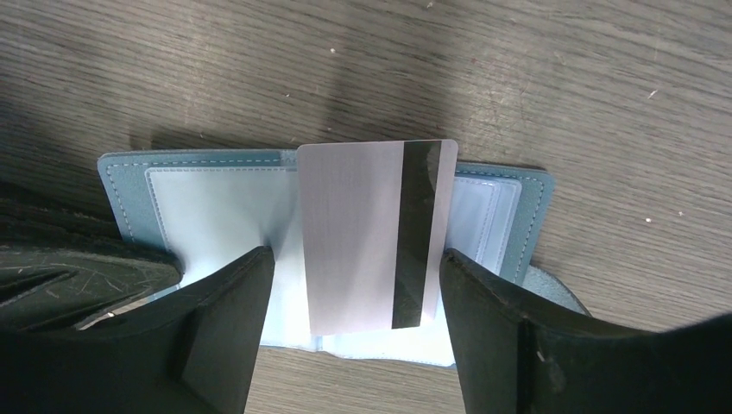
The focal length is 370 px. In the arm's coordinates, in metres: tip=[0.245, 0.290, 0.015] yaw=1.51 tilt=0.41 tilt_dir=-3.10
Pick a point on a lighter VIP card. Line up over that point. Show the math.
Lighter VIP card: at (375, 185)
Spot straight below the gripper: (353, 256)
Gap right in the image: about 0.008 m
Gap up in the image: about 0.034 m
Image right, in the arm's axes = (cos(yaw), sin(yaw)) = (cos(1.51), sin(1.51)) = (0.061, 0.998)
Image up, in the arm's axes = (-sin(yaw), cos(yaw)) = (-0.998, 0.061)
Move = gap right * image right + gap up * image up = 0.008 * (0.061, 0.998) + 0.034 * (-0.998, 0.061) = (-0.033, 0.010) m
Target = tip + move = (0.245, 0.290) + (-0.033, 0.010) = (0.212, 0.300) m
Length of the move = sqrt((-0.033)^2 + 0.010^2) = 0.034 m
Already lined up (within 0.02 m)? 0.034 >= 0.02, so no
